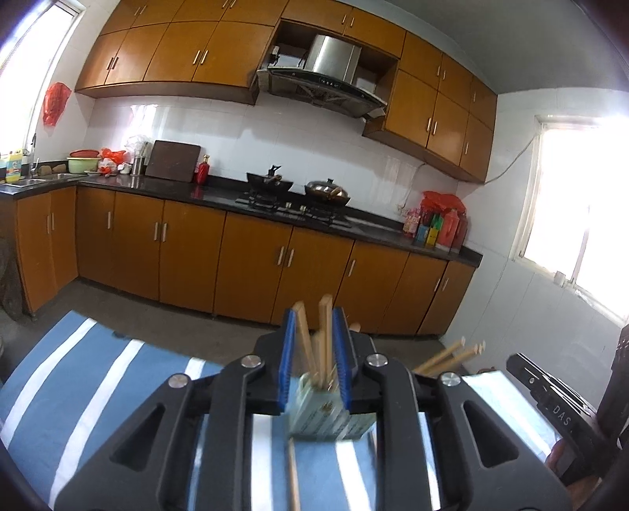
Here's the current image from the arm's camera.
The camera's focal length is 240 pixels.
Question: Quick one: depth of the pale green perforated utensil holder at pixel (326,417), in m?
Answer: 0.276 meters

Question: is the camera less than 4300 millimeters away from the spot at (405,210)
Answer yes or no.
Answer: yes

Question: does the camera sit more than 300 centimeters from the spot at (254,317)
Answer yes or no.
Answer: no

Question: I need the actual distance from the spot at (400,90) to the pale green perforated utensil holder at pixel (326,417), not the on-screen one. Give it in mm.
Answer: 1882 millimeters

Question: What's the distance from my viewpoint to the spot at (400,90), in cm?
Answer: 135.8 centimeters

